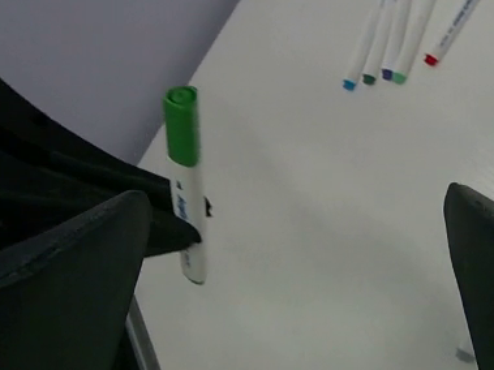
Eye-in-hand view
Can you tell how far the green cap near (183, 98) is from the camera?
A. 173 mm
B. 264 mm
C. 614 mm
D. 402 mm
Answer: A.
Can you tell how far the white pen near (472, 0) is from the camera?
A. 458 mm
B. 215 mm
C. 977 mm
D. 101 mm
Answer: A.
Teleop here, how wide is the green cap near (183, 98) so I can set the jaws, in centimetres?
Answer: 1.1 cm.
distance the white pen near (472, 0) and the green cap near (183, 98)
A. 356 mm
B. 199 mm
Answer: A.
